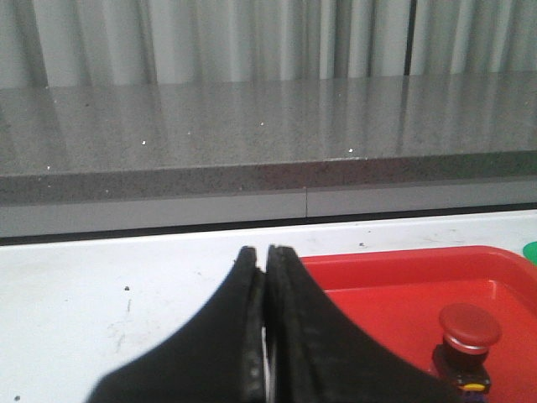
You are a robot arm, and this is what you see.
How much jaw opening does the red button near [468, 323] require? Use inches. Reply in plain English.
The red button near [468, 323] is roughly 1.5in across.
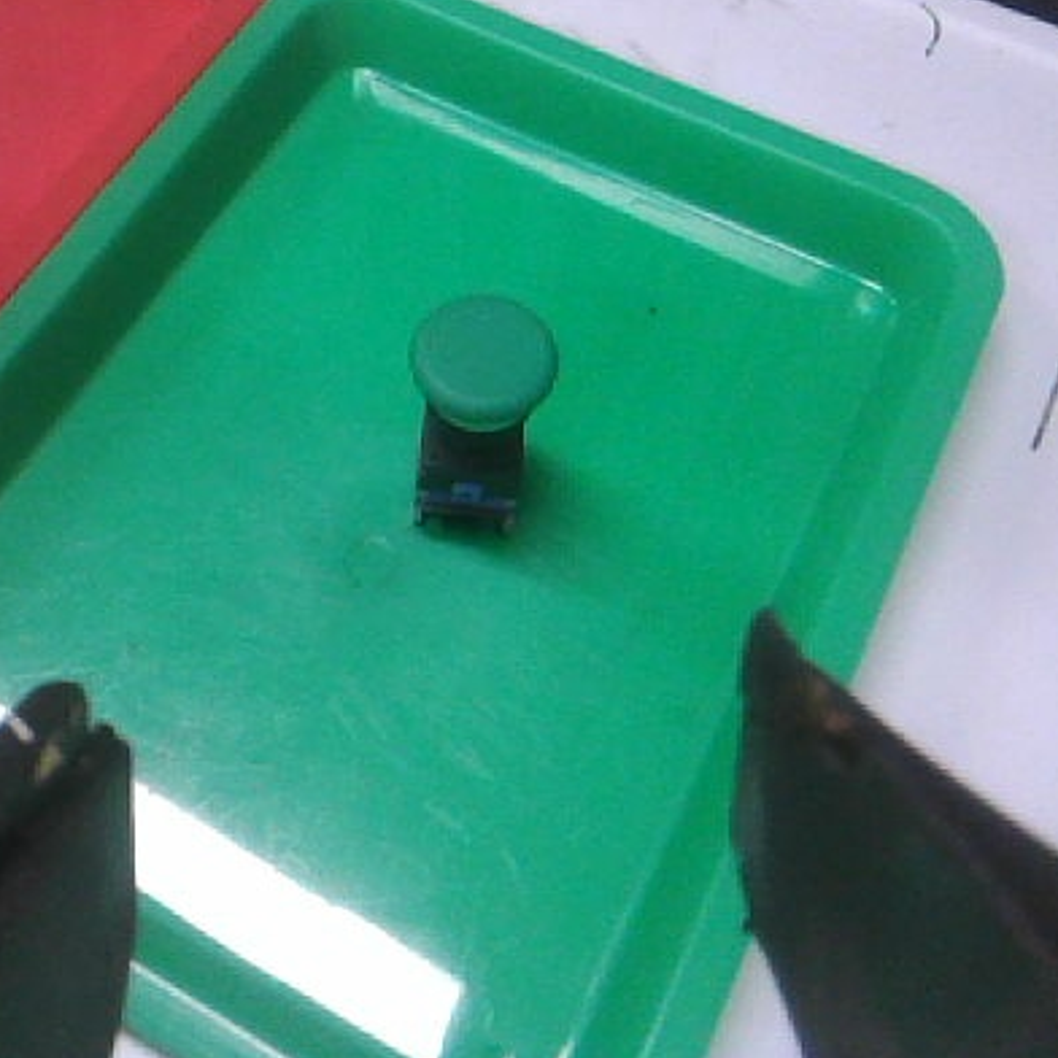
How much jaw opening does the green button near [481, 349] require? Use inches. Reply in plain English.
The green button near [481, 349] is roughly 1.5in across.
